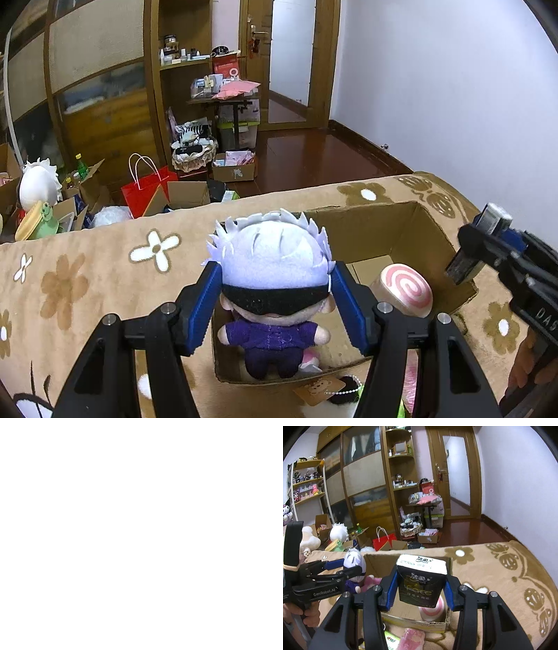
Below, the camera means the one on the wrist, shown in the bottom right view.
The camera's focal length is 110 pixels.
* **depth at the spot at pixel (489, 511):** 1.573m
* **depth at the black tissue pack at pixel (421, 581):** 0.096m
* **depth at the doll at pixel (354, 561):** 0.170m
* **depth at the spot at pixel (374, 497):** 1.305m
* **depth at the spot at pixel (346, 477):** 1.023m
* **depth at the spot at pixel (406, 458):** 1.086m
